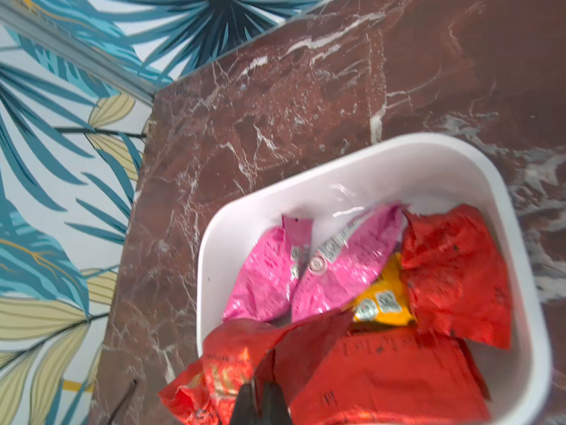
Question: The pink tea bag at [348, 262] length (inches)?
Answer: 4.2 inches

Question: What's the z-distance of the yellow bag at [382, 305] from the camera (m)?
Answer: 0.194 metres

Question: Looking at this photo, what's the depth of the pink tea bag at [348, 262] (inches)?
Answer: 8.4 inches

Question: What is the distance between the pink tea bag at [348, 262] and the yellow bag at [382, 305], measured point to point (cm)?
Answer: 3.6 centimetres

